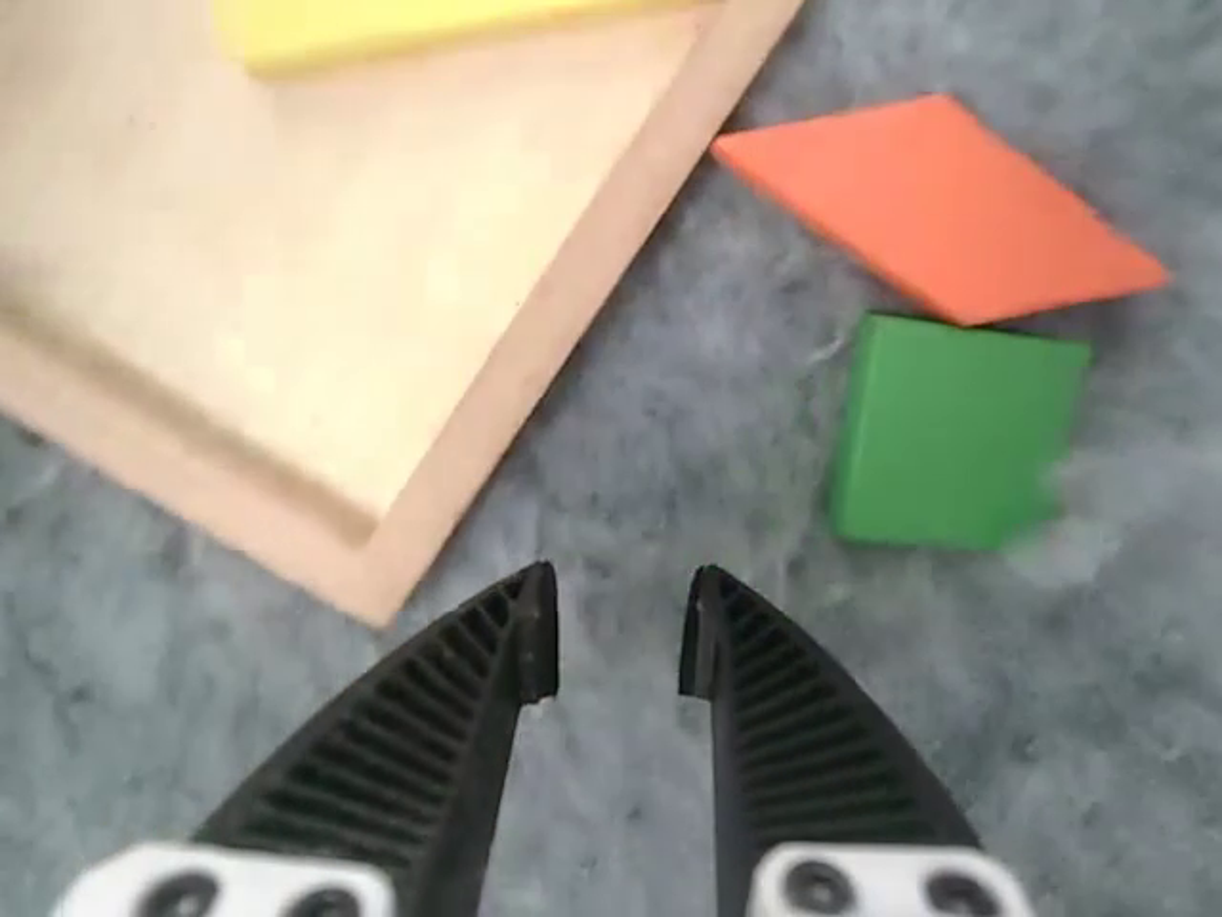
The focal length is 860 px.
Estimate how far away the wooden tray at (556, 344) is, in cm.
13.1
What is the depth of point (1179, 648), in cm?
15.5
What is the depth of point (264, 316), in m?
0.133
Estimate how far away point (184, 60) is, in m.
0.128
